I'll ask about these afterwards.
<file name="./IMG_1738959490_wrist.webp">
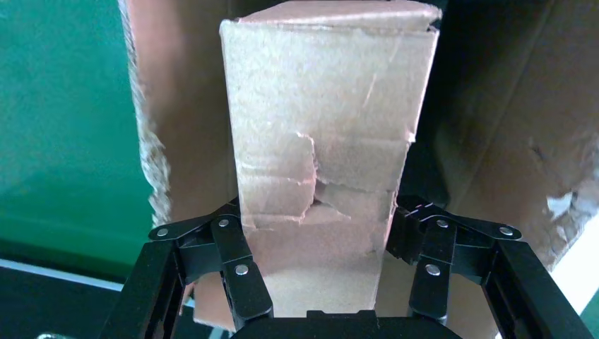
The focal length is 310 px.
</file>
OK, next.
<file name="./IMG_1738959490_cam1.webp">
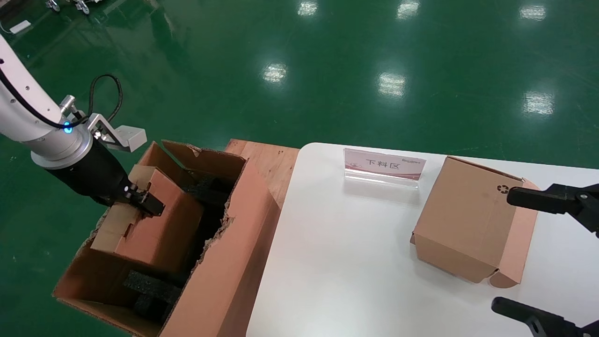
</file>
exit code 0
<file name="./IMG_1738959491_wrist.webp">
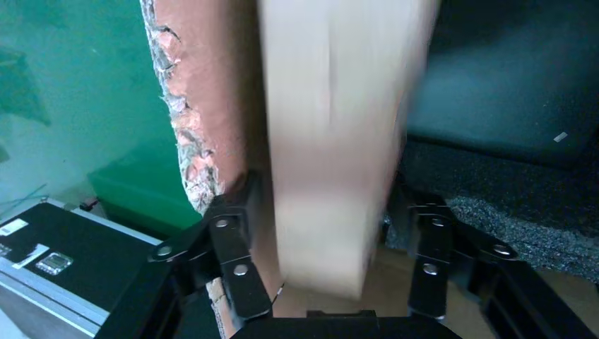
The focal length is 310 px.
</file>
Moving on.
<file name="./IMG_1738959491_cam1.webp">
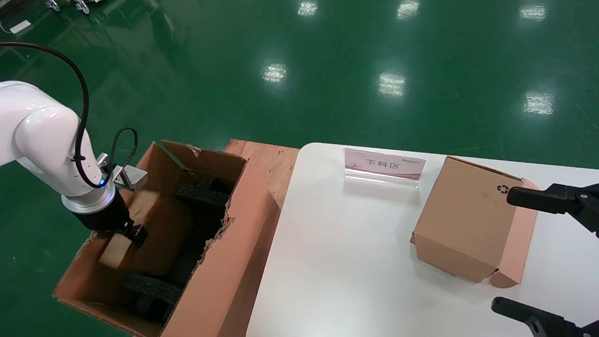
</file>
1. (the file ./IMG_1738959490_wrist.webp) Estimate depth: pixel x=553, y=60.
9.2 inches
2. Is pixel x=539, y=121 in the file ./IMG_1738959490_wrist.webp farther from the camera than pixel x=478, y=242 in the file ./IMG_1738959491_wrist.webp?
yes
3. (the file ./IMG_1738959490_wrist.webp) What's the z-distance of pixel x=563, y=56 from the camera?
8.8 inches
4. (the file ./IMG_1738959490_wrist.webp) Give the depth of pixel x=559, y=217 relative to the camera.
8.0 inches
